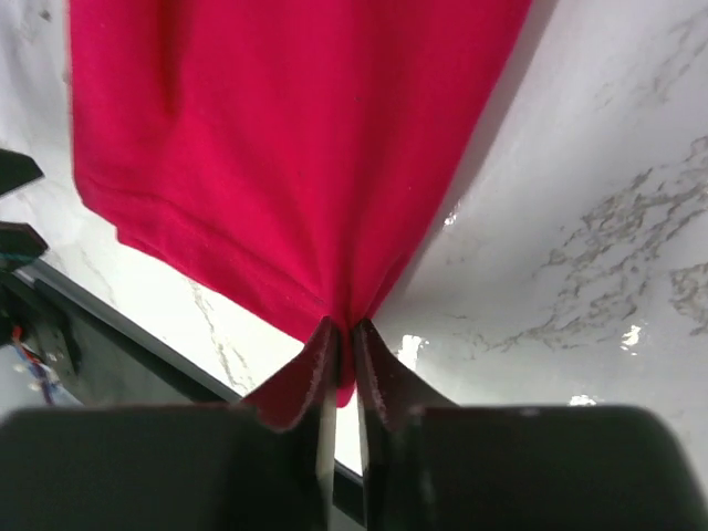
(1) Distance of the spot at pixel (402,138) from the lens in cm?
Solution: 11.4 cm, roughly.
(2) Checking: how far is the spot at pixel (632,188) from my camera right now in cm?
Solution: About 9.3 cm from the camera.
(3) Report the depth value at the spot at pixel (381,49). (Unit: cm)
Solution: About 10.6 cm.
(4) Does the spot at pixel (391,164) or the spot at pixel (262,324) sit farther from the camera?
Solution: The spot at pixel (262,324) is the more distant one.
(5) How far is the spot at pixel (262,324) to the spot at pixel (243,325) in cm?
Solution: ~1.4 cm
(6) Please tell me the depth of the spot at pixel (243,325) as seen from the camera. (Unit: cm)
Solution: Estimated at 19.9 cm.
